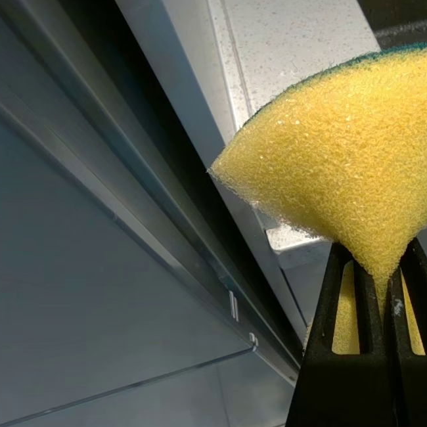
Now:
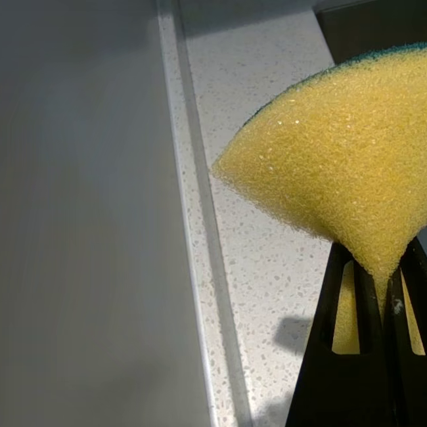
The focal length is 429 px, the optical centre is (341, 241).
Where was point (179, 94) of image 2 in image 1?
out of view
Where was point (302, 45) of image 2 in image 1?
out of view
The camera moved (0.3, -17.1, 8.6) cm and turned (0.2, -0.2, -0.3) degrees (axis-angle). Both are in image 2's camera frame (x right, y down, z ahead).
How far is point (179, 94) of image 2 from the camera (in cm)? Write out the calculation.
In image 1: out of view, so can't triangulate
Depth: about 39.8 cm
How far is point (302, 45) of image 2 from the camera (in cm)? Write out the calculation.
In image 1: out of view, so can't triangulate
Depth: about 47.3 cm
